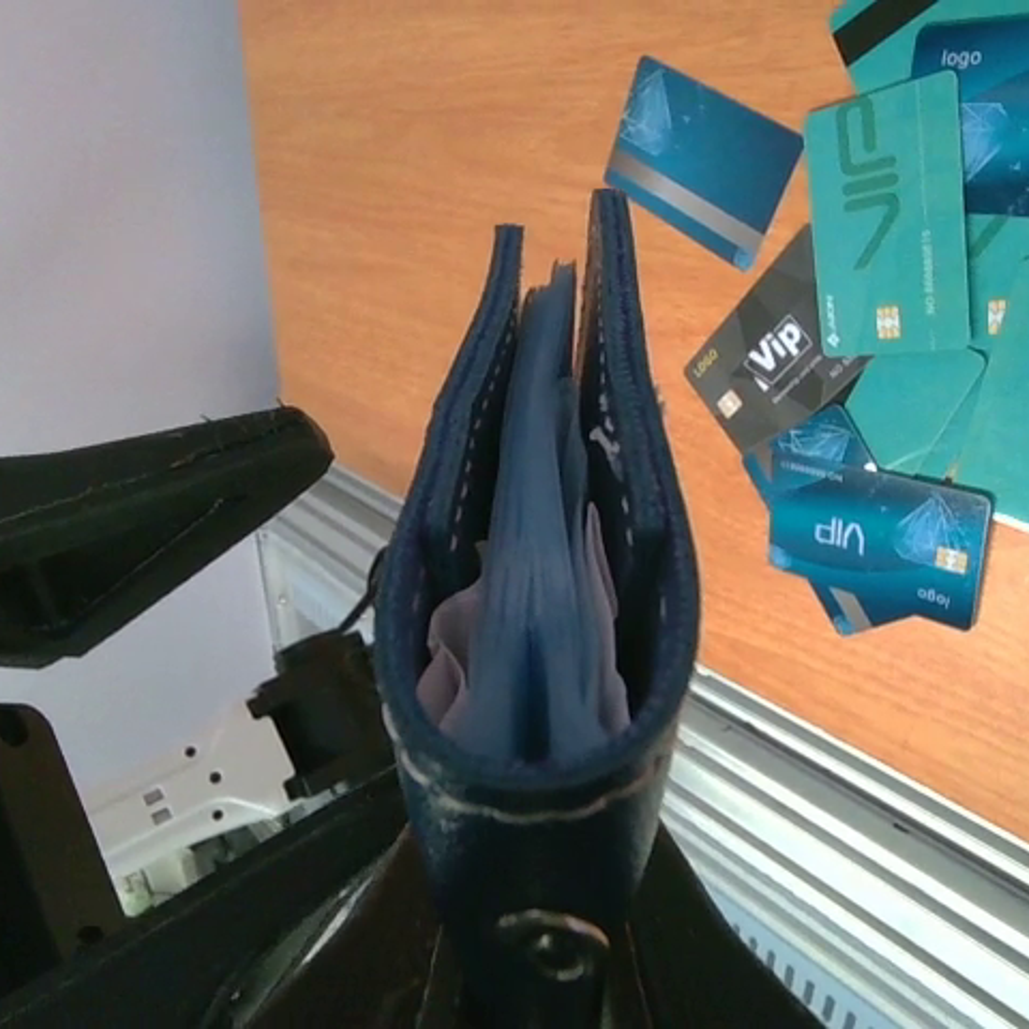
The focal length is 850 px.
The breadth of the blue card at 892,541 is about 8.5 centimeters.
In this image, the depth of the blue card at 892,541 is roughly 31.8 centimeters.
